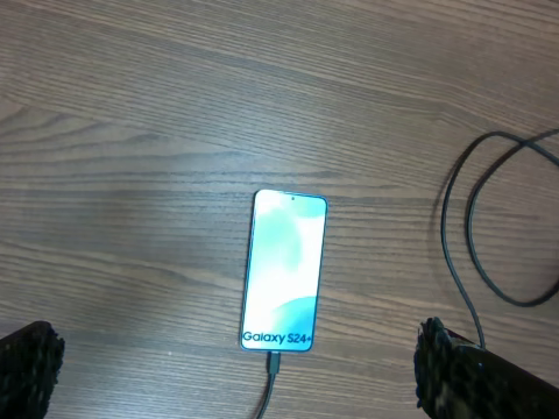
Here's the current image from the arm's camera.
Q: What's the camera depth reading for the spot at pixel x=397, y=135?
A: 42.4 centimetres or so.
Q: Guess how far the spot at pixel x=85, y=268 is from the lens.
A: 33.2 centimetres or so.
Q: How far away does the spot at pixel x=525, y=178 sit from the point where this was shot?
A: Looks like 47.4 centimetres.
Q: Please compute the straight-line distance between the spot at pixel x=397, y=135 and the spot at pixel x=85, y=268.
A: It comes to 34.6 centimetres.
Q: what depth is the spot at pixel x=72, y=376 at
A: 33.0 centimetres or so.
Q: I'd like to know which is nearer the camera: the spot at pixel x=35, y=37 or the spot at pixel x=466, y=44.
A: I'd say the spot at pixel x=35, y=37.
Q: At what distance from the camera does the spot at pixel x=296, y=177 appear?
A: The depth is 39.1 centimetres.
